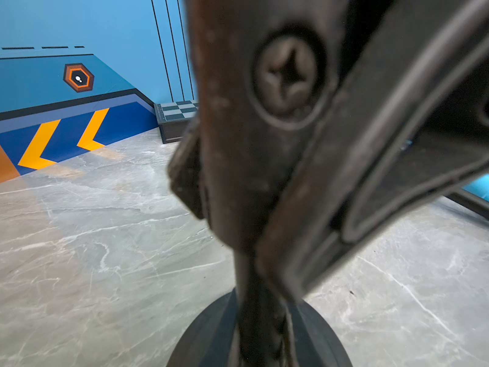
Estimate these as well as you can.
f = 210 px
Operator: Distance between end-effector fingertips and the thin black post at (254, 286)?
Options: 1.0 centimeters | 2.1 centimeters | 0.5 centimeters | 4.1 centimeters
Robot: 4.1 centimeters
